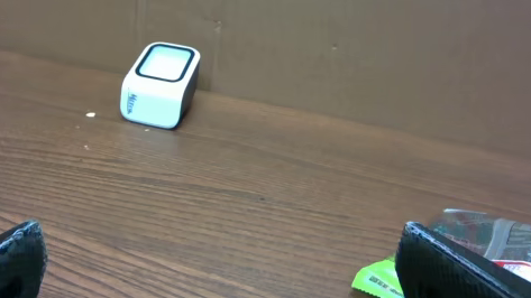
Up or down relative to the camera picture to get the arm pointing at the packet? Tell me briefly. Down in the wrist-cam view.
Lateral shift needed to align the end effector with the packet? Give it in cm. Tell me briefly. Probably 24.0 cm right.
